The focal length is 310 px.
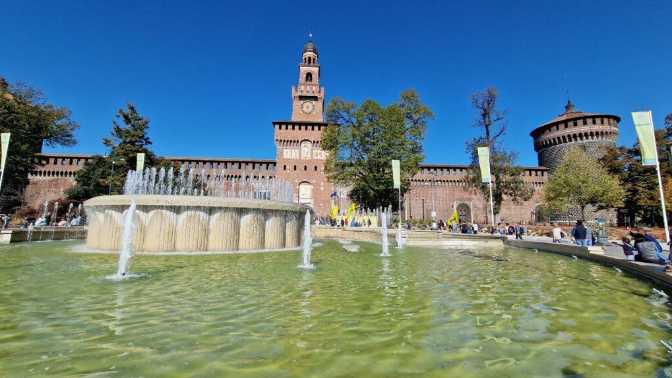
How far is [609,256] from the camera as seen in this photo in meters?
7.61

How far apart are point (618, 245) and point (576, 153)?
22166mm

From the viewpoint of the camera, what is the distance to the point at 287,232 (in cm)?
983

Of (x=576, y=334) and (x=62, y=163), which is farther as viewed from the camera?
(x=62, y=163)

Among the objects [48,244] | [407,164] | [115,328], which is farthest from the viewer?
[407,164]

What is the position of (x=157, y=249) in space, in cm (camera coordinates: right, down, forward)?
(-440, 151, 765)

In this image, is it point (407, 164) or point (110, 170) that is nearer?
point (407, 164)

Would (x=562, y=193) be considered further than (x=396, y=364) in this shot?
Yes

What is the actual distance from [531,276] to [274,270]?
15.3 feet

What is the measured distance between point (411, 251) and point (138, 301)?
8.25 metres

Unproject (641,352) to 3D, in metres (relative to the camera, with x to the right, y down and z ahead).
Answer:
(2.33, 1.24, 2.34)

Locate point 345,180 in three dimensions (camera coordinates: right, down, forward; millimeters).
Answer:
(827, -738, 25435)

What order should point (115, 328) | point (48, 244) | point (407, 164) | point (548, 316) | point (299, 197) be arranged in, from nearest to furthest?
1. point (115, 328)
2. point (548, 316)
3. point (48, 244)
4. point (407, 164)
5. point (299, 197)

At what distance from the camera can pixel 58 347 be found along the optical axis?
217 centimetres

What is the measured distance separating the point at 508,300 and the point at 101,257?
26.5ft

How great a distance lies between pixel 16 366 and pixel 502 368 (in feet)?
9.96

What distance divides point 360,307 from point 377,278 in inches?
70.0

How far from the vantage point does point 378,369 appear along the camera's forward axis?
1966 millimetres

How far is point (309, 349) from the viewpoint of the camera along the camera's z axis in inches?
88.0

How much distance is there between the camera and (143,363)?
195 centimetres

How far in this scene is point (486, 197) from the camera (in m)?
29.7

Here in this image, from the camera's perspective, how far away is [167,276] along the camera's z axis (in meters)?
4.77

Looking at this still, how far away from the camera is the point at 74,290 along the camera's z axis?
3805 mm
